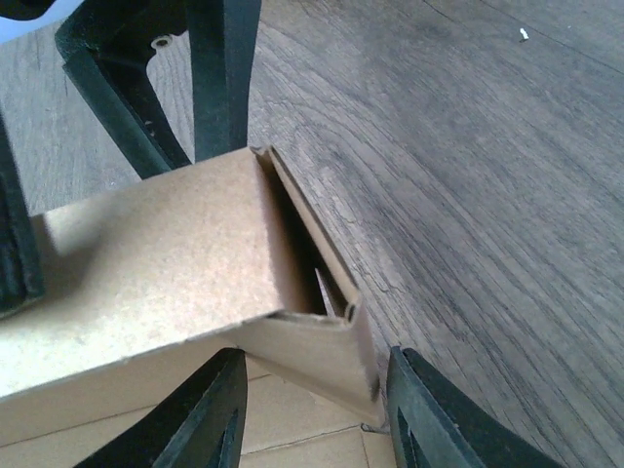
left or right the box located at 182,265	left
